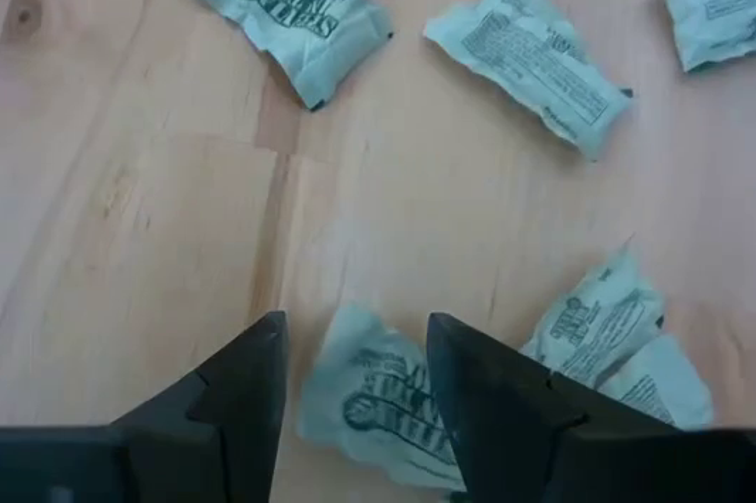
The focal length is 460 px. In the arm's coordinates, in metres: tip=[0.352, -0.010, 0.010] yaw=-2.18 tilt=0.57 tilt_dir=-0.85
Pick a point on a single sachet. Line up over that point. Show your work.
Single sachet: pixel (372, 404)
Spot straight below the gripper: (359, 332)
Error right in the image ~ 0.003 m
Error up in the image ~ -0.017 m
Image right, in the arm's axes = (cos(yaw), sin(yaw)) = (cos(-2.18), sin(-2.18)) = (-0.572, -0.820)
Image up, in the arm's axes = (-sin(yaw), cos(yaw)) = (0.820, -0.572)
Move = error right * image right + error up * image up = 0.003 * (-0.572, -0.820) + (-0.017) * (0.820, -0.572) = (-0.016, 0.007) m
New position = tip + move = (0.352, -0.010) + (-0.016, 0.007) = (0.336, -0.003) m
Distance to move = sqrt((-0.016)**2 + 0.007**2) = 0.017 m
Already lined up (within 0.02 m)? 0.017 < 0.02, so yes
